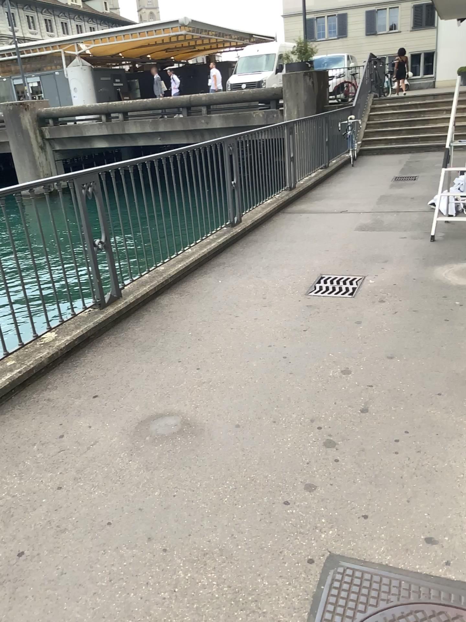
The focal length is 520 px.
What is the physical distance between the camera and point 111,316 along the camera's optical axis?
4.09 m

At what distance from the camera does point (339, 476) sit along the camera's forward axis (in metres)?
2.19

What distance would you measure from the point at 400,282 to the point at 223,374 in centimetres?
198

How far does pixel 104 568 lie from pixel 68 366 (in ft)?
5.62

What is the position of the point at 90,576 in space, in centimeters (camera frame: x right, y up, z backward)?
(-50, -96, -183)

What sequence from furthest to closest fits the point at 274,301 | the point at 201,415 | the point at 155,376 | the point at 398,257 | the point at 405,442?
the point at 398,257 > the point at 274,301 > the point at 155,376 > the point at 201,415 > the point at 405,442

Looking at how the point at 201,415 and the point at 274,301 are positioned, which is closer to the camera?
the point at 201,415

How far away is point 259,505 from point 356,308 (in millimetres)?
2135

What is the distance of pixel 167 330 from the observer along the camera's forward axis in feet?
12.4

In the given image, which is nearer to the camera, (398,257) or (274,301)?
(274,301)

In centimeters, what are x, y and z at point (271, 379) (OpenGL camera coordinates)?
(23, -43, -301)

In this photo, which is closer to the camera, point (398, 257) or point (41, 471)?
point (41, 471)

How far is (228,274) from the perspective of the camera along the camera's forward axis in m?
4.89

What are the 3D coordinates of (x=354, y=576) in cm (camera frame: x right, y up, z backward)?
(41, -91, -173)

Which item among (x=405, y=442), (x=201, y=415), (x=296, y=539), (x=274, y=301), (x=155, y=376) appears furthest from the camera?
(x=274, y=301)

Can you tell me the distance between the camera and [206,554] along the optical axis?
73.5 inches

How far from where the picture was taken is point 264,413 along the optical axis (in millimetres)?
2682

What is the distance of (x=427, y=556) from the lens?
1.78 meters

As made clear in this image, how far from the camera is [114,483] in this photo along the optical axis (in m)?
2.26

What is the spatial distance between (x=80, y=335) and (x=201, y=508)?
2018 mm

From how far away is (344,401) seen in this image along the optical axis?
2.72 m

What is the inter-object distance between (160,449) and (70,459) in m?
0.43

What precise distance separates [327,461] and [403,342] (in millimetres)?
1264
